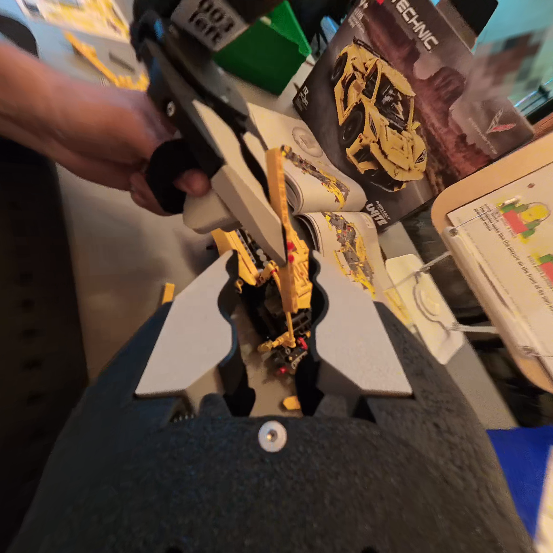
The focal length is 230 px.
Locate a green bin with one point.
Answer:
[263,56]

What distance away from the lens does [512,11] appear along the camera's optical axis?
264.4cm

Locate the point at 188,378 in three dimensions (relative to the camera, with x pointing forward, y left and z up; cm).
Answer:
(6.5, 2.5, -2.9)

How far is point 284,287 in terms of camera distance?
15.2cm

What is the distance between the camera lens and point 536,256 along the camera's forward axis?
0.330m

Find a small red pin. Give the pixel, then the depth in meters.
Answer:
[289, 246], 0.148 meters

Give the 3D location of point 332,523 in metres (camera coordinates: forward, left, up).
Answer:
(0.039, -0.009, -0.041)

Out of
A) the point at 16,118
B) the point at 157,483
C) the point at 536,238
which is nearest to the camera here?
the point at 157,483

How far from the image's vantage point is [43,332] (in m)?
0.165

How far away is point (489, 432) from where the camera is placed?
397 millimetres

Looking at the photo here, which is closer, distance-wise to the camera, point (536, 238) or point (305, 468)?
point (305, 468)

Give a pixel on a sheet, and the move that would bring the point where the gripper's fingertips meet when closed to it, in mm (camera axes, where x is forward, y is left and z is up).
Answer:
[493, 254], offset (200, -331, 18)

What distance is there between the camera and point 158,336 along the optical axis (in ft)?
0.256

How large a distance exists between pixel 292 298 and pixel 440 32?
51.7 cm

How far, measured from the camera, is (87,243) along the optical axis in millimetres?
219

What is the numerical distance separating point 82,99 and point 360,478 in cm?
22.8

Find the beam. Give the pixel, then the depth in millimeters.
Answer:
(276, 191), 142 millimeters

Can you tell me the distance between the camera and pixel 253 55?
45.2 centimetres

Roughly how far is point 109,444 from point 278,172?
139 millimetres

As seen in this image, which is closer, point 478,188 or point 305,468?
point 305,468

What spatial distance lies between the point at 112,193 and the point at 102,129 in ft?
0.421
